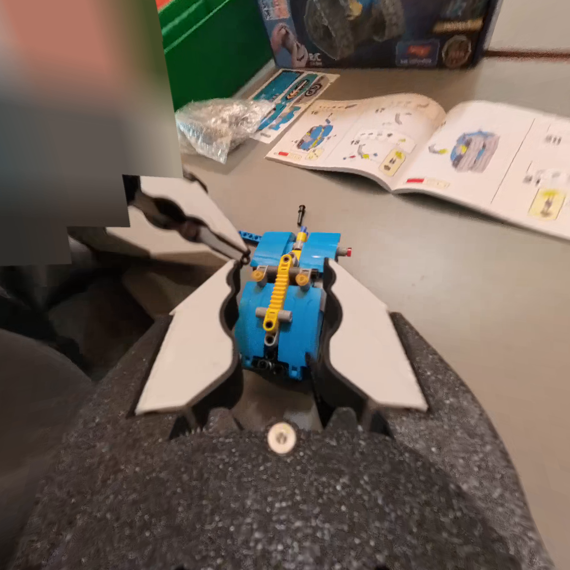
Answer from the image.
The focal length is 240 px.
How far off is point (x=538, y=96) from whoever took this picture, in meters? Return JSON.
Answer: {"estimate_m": 0.252}
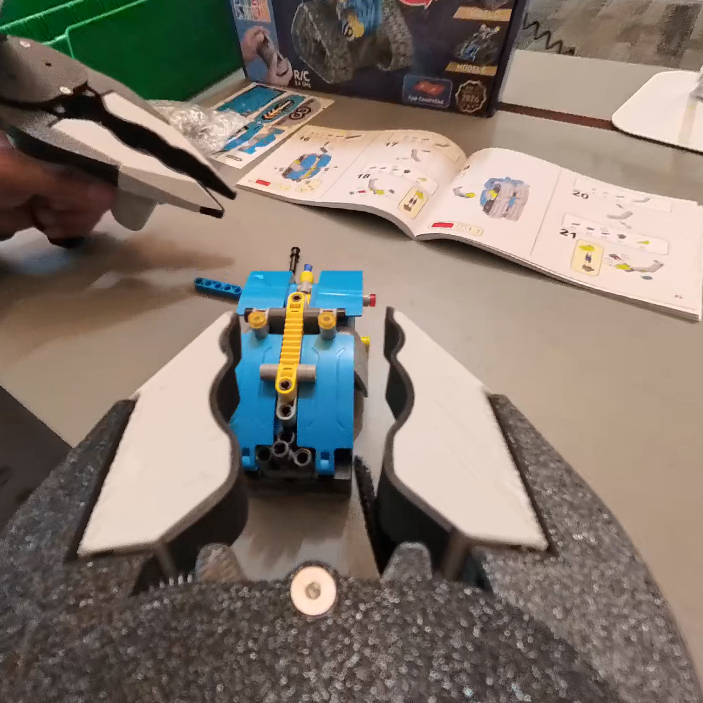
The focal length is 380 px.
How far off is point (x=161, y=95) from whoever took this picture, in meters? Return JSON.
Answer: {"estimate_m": 0.431}
